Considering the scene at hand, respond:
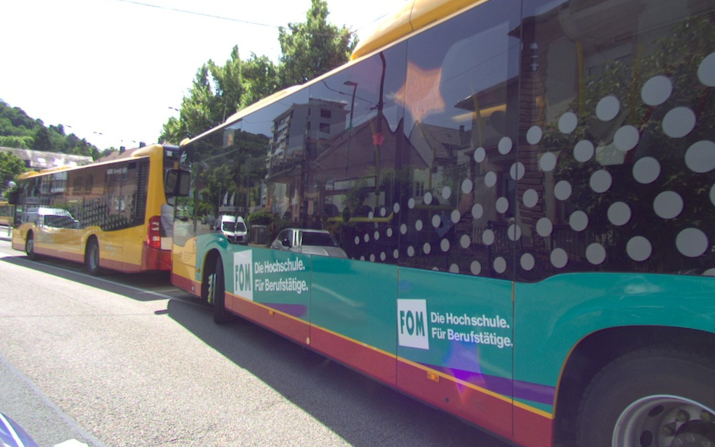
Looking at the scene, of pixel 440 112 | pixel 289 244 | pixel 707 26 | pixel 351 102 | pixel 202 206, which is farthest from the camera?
pixel 202 206

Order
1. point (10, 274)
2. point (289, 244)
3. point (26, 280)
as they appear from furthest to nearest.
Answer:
point (10, 274) > point (26, 280) > point (289, 244)

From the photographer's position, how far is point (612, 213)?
2.06 meters

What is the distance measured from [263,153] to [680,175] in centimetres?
543

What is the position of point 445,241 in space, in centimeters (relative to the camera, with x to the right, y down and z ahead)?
(108, 21, 564)

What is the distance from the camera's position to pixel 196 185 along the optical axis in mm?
7569

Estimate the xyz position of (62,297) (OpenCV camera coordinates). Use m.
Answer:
(-4.67, 1.13, 7.79)

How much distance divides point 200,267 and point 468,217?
541 centimetres

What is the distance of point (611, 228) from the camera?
2.02 meters

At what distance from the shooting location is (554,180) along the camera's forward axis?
2250 mm

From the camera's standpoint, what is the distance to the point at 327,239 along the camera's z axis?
4.05 metres

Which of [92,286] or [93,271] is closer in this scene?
[92,286]

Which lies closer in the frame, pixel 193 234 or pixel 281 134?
pixel 281 134

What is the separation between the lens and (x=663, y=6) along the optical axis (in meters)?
1.85

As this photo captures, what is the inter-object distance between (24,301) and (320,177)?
16.6 feet

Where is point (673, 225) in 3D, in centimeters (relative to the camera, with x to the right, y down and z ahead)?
(126, 1, 180)

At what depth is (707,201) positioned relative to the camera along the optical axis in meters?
1.74

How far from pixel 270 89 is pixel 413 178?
110 inches

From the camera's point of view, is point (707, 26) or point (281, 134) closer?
point (707, 26)

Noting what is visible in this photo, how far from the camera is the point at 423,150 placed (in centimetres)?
589

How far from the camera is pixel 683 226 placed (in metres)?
1.78

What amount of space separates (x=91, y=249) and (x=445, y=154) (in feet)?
34.3

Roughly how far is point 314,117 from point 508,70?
73.7 inches
